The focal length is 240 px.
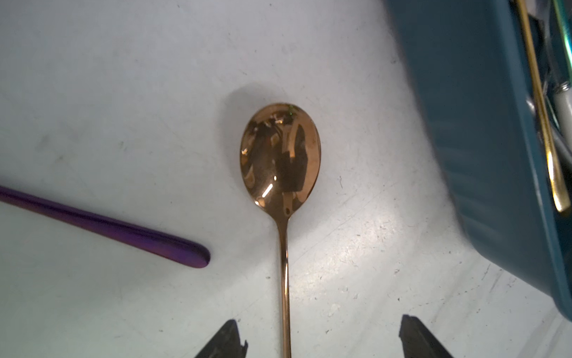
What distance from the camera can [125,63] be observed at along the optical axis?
108 millimetres

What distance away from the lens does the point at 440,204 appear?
0.478ft

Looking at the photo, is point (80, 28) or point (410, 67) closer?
point (80, 28)

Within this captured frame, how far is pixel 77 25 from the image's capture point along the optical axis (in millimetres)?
104

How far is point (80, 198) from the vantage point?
0.369 feet

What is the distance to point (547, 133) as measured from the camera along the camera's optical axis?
137 millimetres

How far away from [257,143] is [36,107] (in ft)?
0.273

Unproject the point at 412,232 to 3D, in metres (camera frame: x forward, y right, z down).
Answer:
(0.145, 0.083, 0.033)

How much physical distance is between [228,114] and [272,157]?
0.030 meters

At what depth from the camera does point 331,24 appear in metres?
0.119

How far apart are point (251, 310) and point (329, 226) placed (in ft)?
0.204

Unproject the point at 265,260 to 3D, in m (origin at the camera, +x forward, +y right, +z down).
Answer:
(0.131, -0.010, 0.042)

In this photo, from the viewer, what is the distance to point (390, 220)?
5.53 inches

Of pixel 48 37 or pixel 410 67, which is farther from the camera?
pixel 410 67

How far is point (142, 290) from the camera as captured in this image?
0.400ft

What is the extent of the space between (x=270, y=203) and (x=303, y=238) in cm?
3.2
